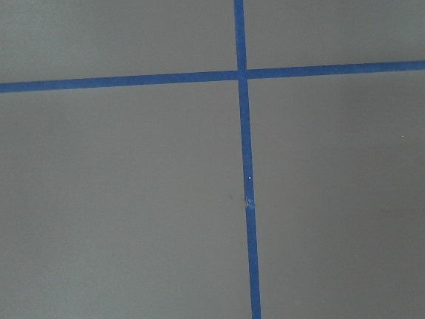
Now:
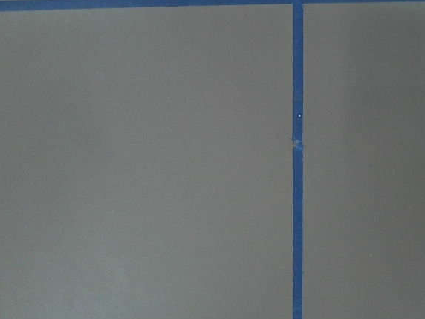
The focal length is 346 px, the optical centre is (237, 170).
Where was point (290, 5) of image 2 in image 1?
[236, 81]
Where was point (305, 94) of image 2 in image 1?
[253, 158]
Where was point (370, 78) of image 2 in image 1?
[310, 142]
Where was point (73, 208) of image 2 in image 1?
[42, 273]
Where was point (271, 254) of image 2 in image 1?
[231, 306]
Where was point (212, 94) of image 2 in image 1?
[169, 161]
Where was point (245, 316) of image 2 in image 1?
out of view
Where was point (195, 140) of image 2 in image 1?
[155, 204]
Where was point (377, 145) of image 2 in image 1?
[321, 201]
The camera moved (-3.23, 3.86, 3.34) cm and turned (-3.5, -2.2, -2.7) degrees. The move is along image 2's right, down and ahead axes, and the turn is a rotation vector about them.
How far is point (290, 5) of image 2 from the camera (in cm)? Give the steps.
Same point in image 1: (236, 81)
Lens distortion: small
With the camera's turn undone = (236, 81) rotated by (3.5, 2.2, 2.7) degrees = (254, 58)
Parallax in y = 58 - 5 = 53 px
Pixels from centre = 58 - 170 = -112 px
Depth = (focal length × move down - pixels from centre × move ahead) / parallax = (346 × 3.86 - (-112) × 3.34) / 53 = (1335.56 - (-374.08)) / 53 = 1709.64 / 53 = 32.3 cm
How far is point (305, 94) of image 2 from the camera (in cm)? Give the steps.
Same point in image 1: (253, 158)
Lens distortion: small
With the camera's turn undone = (253, 158) rotated by (3.5, 2.2, 2.7) degrees = (267, 138)
Parallax in y = 138 - 94 = 44 px
Pixels from centre = 138 - 170 = -32 px
Depth = (focal length × move down - pixels from centre × move ahead) / parallax = (346 × 3.86 - (-32) × 3.34) / 44 = (1335.56 - (-106.88)) / 44 = 1442.44 / 44 = 32.8 cm
